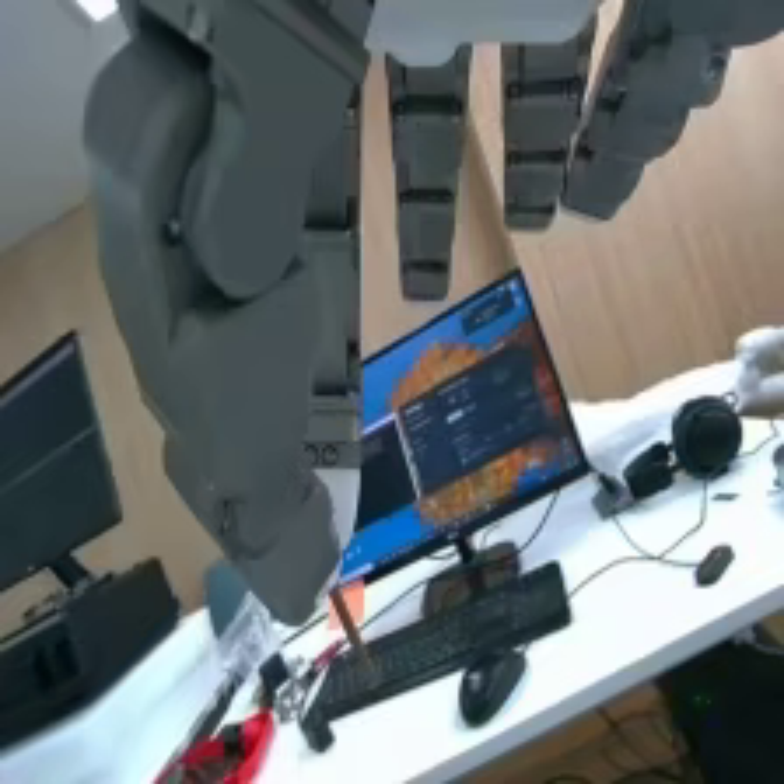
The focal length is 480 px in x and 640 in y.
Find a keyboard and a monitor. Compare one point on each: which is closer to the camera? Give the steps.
Keyboard: at (533, 607), depth ≈ 71.9 cm
Monitor: at (467, 421), depth ≈ 93.7 cm
Compare the depths: 71.9 < 93.7
Closer: keyboard
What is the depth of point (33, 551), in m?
1.05
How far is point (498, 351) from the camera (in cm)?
93.1
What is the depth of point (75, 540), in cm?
101.1
